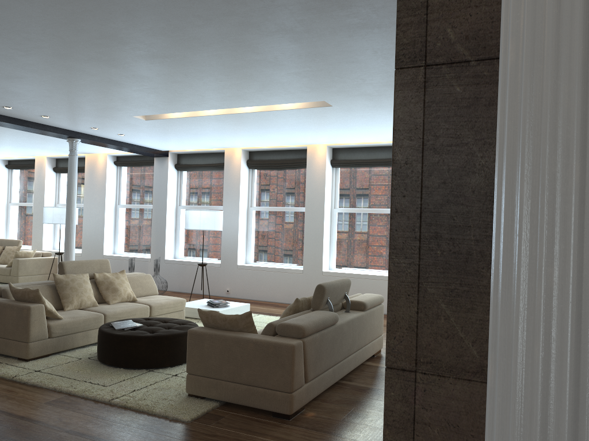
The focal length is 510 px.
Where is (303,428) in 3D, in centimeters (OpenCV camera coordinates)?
(7, 153, 376)

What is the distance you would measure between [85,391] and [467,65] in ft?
13.4

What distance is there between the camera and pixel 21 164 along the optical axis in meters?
13.5

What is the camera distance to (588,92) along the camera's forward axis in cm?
39

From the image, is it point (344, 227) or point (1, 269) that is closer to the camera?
point (344, 227)

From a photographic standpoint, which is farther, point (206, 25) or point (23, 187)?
point (23, 187)

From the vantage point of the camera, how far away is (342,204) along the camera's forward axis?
967 cm

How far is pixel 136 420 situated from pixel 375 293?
580 centimetres

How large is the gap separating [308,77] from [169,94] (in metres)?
1.85

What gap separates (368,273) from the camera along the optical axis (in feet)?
30.8

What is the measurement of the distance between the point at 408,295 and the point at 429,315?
0.30 feet

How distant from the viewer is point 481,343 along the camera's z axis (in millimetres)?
1585

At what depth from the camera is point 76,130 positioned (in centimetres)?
872

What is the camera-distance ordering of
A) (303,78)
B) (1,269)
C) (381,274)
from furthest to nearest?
(1,269), (381,274), (303,78)

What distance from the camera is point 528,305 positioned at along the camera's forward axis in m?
0.41

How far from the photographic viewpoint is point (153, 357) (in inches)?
198

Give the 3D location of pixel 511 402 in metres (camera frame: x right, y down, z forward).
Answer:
(0.18, 0.15, 0.42)

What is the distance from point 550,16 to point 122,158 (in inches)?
488

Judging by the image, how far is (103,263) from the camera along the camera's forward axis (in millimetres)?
6963

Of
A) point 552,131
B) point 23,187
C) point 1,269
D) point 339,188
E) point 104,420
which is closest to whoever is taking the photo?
point 552,131

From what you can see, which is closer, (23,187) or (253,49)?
(253,49)

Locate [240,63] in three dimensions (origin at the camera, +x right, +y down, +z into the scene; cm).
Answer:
(-51, -147, 478)

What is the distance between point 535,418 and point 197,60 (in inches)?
187
